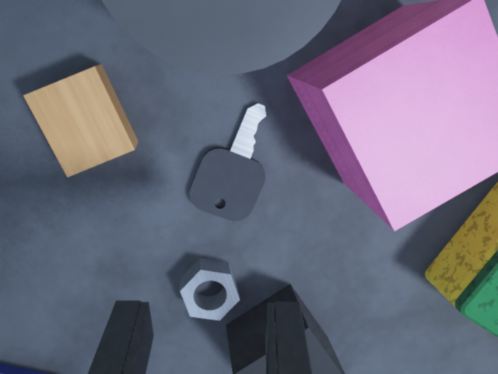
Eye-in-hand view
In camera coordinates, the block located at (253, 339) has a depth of 17.5cm.
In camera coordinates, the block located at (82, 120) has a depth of 15.1cm.
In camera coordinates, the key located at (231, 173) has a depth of 17.2cm.
